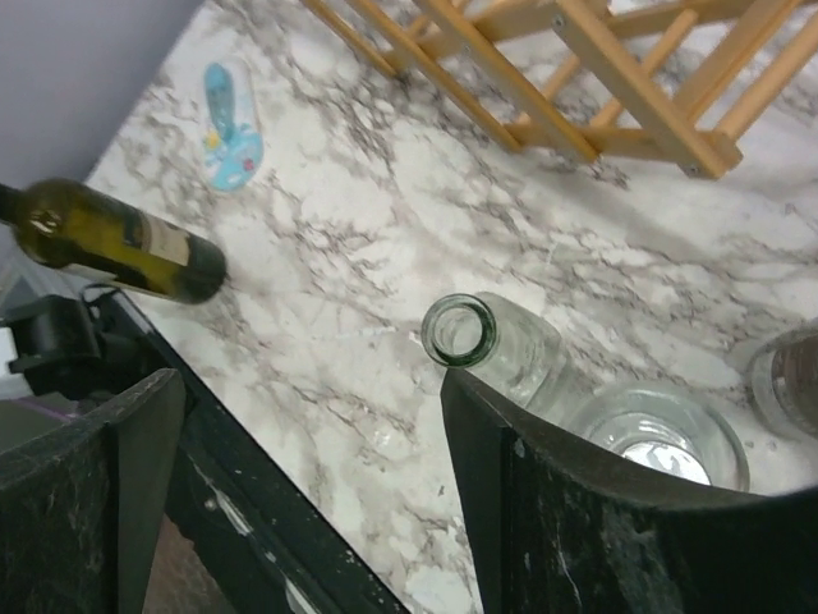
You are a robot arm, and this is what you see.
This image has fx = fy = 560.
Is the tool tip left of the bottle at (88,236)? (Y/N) N
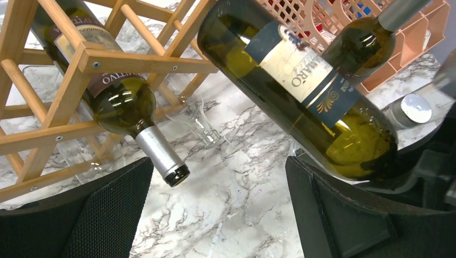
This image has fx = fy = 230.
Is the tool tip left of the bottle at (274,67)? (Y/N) Y
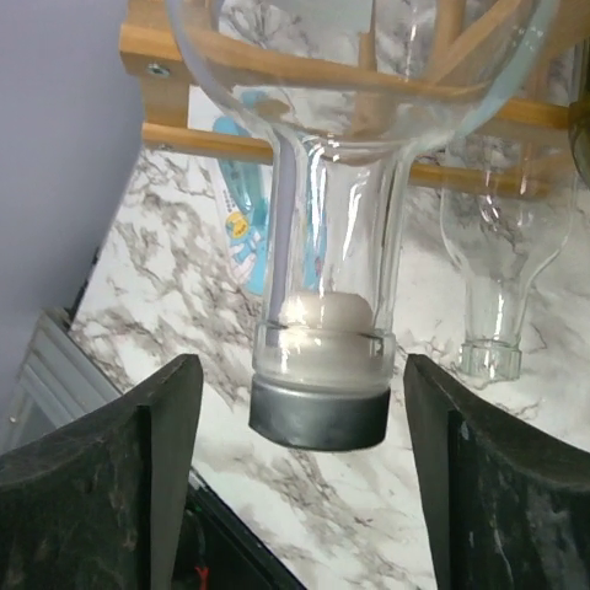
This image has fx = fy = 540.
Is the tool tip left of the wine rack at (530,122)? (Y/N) Y
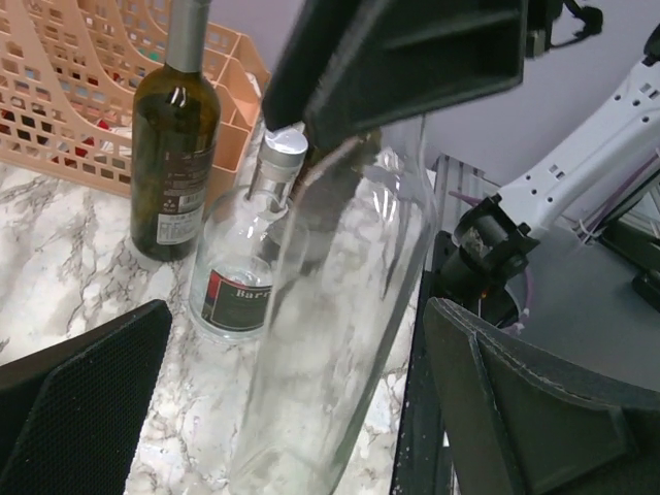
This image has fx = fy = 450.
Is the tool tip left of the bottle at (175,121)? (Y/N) N
